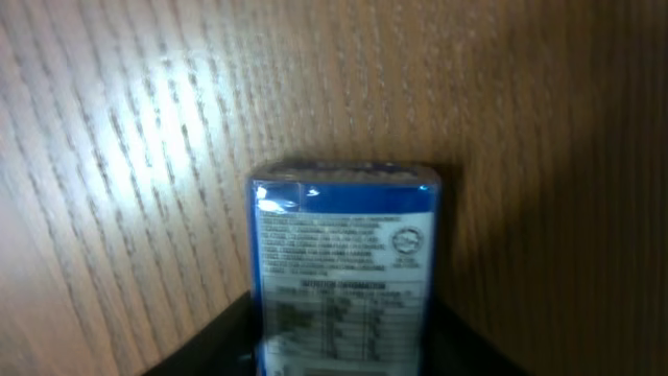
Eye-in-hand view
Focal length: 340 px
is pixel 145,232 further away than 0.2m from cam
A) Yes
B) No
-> B)
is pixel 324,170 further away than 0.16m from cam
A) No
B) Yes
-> A)
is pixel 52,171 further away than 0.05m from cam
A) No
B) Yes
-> B)
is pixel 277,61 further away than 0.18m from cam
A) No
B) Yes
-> A)
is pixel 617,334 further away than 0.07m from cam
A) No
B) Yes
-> B)
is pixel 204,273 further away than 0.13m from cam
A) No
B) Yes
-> A)
